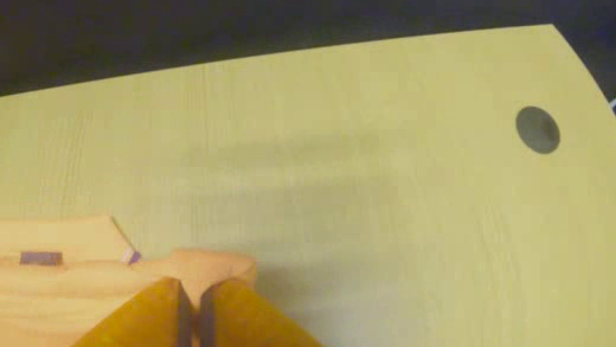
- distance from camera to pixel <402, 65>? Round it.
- 36 centimeters.
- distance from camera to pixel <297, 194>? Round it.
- 30 centimeters.
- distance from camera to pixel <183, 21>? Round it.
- 30 centimeters.
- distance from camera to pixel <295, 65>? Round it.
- 36 centimeters.
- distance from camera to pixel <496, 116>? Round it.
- 34 centimeters.
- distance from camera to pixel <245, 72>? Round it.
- 35 centimeters.
